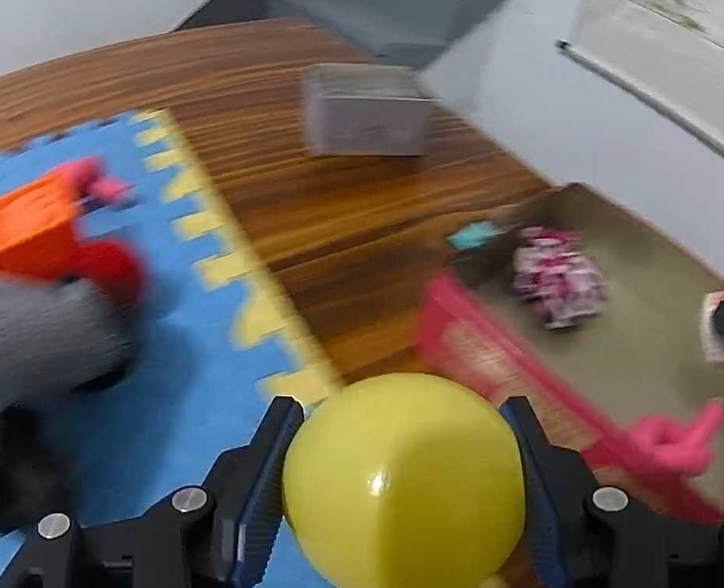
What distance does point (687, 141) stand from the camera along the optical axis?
94.1 cm

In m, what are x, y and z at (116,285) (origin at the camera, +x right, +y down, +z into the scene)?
(-0.122, -0.003, 0.215)

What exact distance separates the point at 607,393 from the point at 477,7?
1.379 meters

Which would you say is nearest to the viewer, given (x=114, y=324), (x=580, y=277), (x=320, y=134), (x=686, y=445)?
(x=114, y=324)

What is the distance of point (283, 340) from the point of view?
243 millimetres

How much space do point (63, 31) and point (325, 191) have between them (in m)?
1.757

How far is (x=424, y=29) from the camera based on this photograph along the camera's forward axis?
53.34 inches

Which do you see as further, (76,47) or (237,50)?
(76,47)

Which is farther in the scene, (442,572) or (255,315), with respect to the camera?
(255,315)

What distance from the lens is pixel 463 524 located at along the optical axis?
0.078 meters

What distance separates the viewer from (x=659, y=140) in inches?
39.83

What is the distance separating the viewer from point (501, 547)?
83 mm

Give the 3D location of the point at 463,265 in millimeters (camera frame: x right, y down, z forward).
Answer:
(58, -16, 269)

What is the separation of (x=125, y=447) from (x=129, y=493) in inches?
0.88

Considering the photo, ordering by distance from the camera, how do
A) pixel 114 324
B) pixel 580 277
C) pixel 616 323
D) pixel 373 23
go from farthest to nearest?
pixel 373 23
pixel 616 323
pixel 580 277
pixel 114 324

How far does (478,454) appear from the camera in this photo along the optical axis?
8.4 cm

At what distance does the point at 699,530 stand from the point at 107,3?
205.2cm

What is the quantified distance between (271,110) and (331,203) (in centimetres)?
17.4

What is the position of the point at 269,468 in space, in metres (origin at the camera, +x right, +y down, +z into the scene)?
(-0.018, 0.033, 0.086)

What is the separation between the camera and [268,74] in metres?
0.547

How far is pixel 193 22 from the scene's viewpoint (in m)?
1.663

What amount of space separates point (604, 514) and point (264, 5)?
2.189 m
